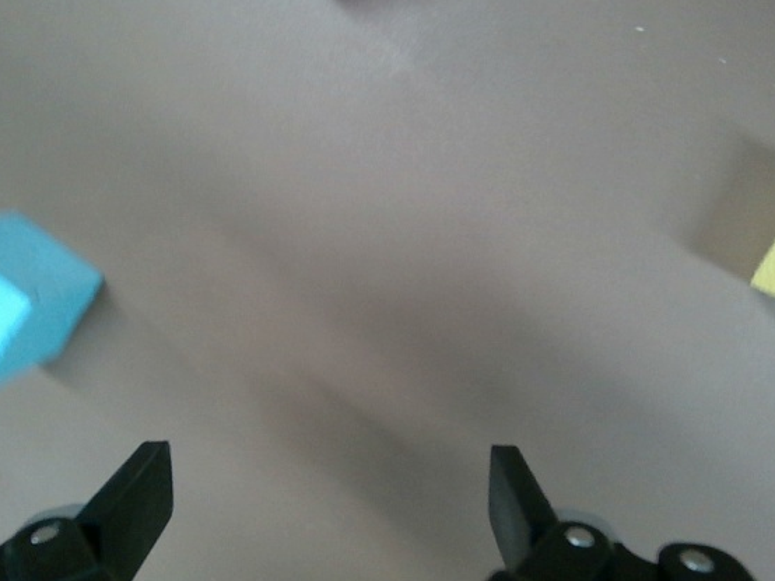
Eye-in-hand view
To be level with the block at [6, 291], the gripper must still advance nine centimetres.
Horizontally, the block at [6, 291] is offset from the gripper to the left.
